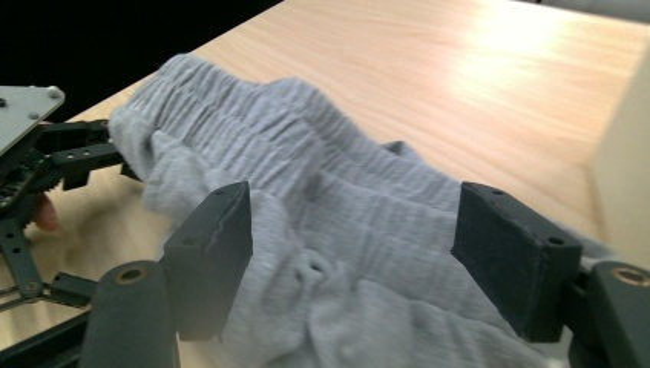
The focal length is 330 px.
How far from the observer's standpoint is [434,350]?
0.132 meters

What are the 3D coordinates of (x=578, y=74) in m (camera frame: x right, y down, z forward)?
(0.215, -0.092, 0.279)

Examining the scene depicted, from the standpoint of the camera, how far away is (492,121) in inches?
10.34

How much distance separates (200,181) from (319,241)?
0.063 meters

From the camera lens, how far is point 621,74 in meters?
0.270

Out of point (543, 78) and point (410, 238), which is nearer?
point (410, 238)

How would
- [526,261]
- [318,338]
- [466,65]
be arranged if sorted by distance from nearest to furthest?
[526,261]
[318,338]
[466,65]

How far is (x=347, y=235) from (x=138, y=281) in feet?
0.373

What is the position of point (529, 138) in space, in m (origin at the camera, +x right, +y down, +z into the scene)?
(0.152, -0.033, 0.246)

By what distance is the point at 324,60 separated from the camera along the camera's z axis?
0.365m

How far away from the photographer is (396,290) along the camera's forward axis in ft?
0.489

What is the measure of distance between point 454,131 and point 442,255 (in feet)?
0.491

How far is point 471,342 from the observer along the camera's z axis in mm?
133

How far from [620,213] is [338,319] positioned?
0.168 m

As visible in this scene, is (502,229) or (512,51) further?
(512,51)

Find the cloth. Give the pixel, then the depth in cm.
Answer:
(345, 230), 16.7 cm

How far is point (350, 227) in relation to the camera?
0.547 feet

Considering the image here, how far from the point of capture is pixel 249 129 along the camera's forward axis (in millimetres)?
155
